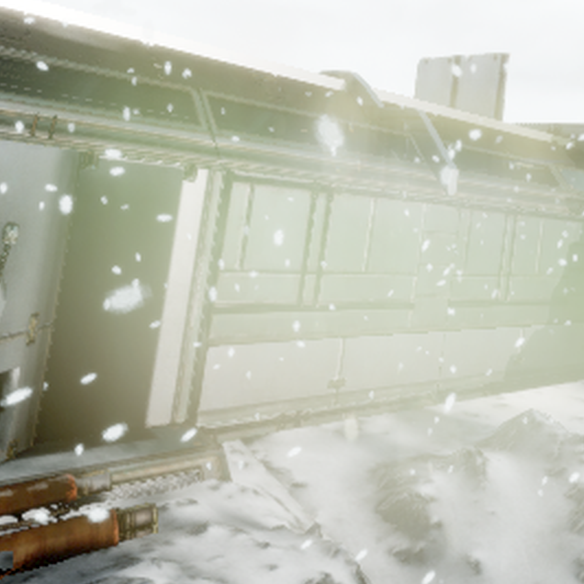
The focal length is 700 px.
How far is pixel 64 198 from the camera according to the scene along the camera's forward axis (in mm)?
6880

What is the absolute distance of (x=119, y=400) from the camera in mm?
7826

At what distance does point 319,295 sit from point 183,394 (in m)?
1.81

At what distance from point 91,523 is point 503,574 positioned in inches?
135

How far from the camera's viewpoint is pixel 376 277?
30.0ft

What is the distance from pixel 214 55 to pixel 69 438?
577 centimetres

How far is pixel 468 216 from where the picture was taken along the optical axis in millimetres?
9888

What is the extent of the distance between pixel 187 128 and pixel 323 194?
171 centimetres

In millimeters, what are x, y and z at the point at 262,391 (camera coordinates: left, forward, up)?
(255, 8553, -1053)

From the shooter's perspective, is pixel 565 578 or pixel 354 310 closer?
pixel 565 578

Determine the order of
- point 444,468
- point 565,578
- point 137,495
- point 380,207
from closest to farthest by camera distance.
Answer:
point 565,578 < point 137,495 < point 444,468 < point 380,207

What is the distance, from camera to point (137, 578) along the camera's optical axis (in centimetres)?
513

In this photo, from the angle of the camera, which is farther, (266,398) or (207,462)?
(266,398)

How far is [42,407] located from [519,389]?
6993 millimetres

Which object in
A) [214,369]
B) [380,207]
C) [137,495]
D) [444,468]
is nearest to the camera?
[137,495]

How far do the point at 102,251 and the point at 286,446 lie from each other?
2.95 m

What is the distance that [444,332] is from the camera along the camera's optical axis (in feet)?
33.0

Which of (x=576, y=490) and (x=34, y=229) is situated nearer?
(x=34, y=229)

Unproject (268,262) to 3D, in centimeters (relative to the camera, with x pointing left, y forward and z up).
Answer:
(21, 823, 37)

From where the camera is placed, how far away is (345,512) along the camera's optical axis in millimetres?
7453

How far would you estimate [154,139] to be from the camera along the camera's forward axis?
7.71m

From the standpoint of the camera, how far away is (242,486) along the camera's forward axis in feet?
24.0

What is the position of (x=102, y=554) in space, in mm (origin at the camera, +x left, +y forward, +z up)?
(1260, 5928, -1786)
